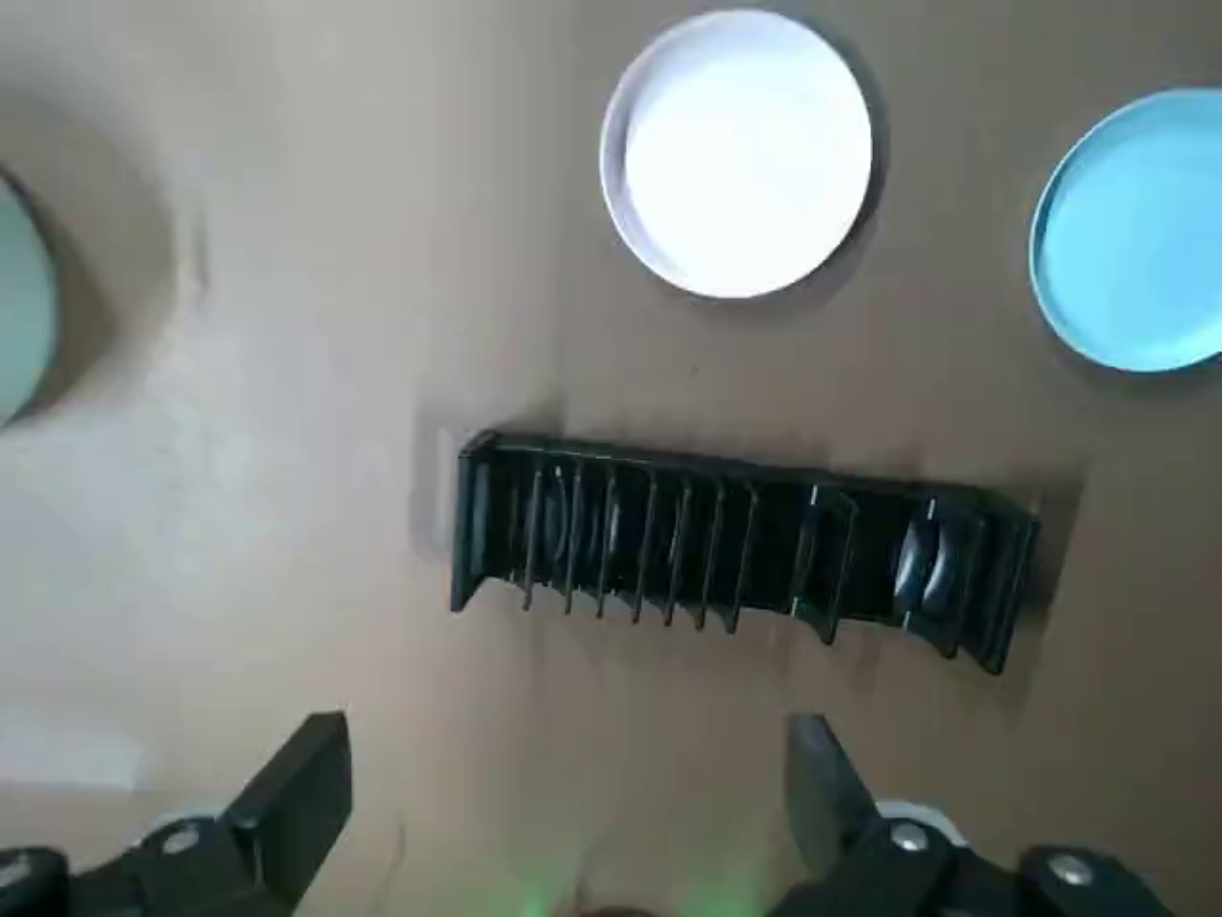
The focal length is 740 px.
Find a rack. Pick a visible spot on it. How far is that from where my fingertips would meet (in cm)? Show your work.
Where the fingertips would meet: at (572, 720), depth: about 15.6 cm
Rack: at (734, 556), depth: about 56.2 cm
Forward = object depth - fingertip depth = 56.2 - 15.6 = 40.6 cm
Right of the fingertips: about 10.0 cm
Down from the fingertips: about 1.8 cm
Straight-line distance = sqrt(forward^2 + right^2 + down^2) = sqrt(40.6^2 + 10.0^2 + 1.8^2) = 41.9 cm
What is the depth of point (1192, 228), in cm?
52.1
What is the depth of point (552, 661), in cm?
62.2
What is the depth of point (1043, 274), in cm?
53.2
